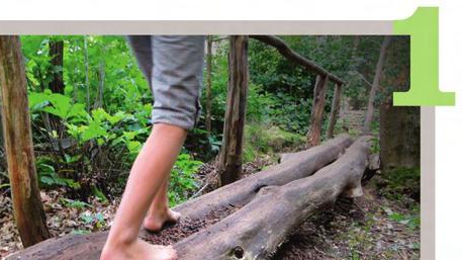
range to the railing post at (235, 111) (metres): 3.711
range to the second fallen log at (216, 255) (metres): 2.342
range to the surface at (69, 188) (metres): 2.998
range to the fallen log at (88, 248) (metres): 2.417
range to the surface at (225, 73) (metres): 3.659
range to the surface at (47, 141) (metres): 2.954
